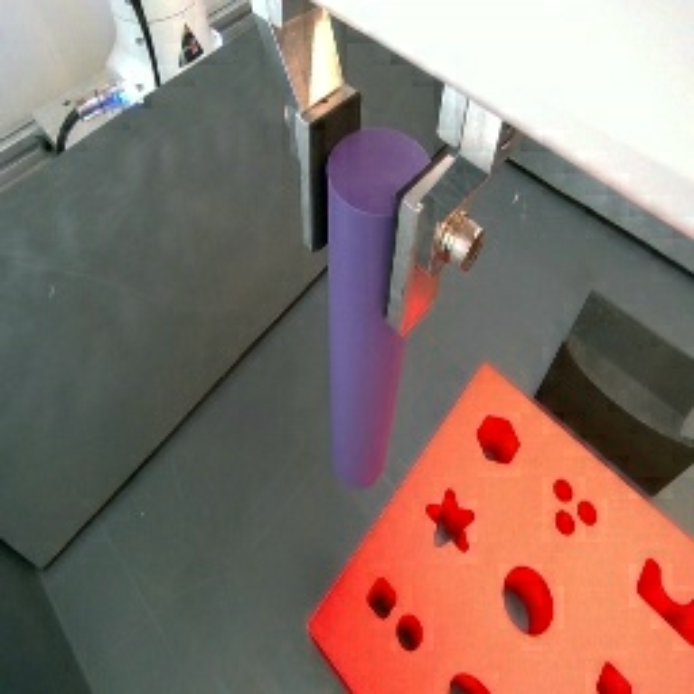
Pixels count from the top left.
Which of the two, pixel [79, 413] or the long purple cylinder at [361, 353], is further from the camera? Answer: Pixel [79, 413].
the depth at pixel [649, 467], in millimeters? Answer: 363 mm.
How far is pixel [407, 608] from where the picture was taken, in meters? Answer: 0.296 m.
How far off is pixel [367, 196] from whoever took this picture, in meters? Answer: 0.126 m.
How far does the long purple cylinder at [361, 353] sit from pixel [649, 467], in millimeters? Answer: 335 mm.
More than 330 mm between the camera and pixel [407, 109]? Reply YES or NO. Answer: YES.
